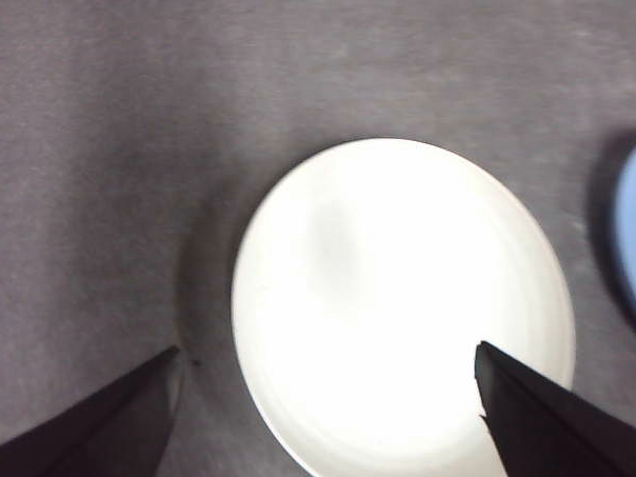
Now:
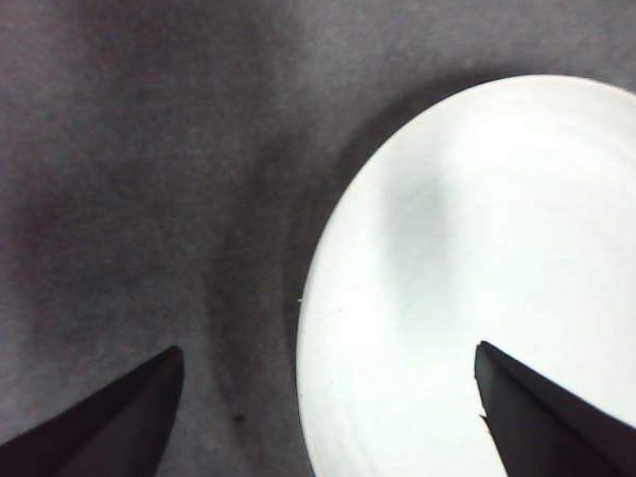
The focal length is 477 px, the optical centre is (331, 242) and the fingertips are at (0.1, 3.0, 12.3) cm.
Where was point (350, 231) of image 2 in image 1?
[267, 233]
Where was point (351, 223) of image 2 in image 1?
[267, 228]
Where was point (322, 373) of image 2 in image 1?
[253, 337]
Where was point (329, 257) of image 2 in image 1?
[252, 248]
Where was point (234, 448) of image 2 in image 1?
[193, 383]
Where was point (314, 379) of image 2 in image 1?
[247, 342]
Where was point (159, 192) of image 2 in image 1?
[144, 214]
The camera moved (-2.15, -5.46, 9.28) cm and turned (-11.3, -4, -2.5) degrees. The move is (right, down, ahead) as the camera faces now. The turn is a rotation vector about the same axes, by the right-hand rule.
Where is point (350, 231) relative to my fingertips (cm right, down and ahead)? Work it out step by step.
Match in image 1: (267, 233)
Lens distortion: small
Corrected for the turn = (267, 233) rotated by (11.3, 4, 2.5) degrees = (302, 136)
Disparity in y = 136 - 231 = -95 px
Pixels from centre = 136 - 242 = -106 px
Depth = (focal length * move down - pixels from centre * move ahead) / disparity = (477 * (-5.46) - (-106) * 9.28) / (-95) = (-2604.42 - (-983.68)) / (-95) = -1620.74 / (-95) = 17.1 cm
Right of the camera = (x - centre x) * depth / focal length = (350 - 331) * 17.1 / 477 = 0.7 cm
Down from the camera = (y - centre y) * depth / focal length = (231 - 242) * 17.1 / 477 = -0.4 cm
Offset = (right, down, depth) - fingertips = (0.7, -0.4, 17.1) - (0.1, 3.0, 12.3) = (0.6, -3.4, 4.8) cm
Between the fingers? no
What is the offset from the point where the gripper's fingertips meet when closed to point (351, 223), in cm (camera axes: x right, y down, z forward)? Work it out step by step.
Match in image 1: (267, 228)
Lens distortion: small
Corrected for the turn = (267, 228) rotated by (11.3, 4, 2.5) degrees = (302, 130)
Disparity in y = 130 - 223 = -93 px
Pixels from centre = 130 - 242 = -112 px
Depth = (focal length * move down - pixels from centre * move ahead) / disparity = (477 * (-5.46) - (-112) * 9.28) / (-93) = (-2604.42 - (-1039.36)) / (-93) = -1565.06 / (-93) = 16.8 cm
Right of the camera = (x - centre x) * depth / focal length = (351 - 331) * 16.8 / 477 = 0.7 cm
Down from the camera = (y - centre y) * depth / focal length = (223 - 242) * 16.8 / 477 = -0.7 cm
Offset = (right, down, depth) - fingertips = (0.7, -0.7, 16.8) - (0.1, 3.0, 12.3) = (0.6, -3.7, 4.5) cm
Between the fingers? no
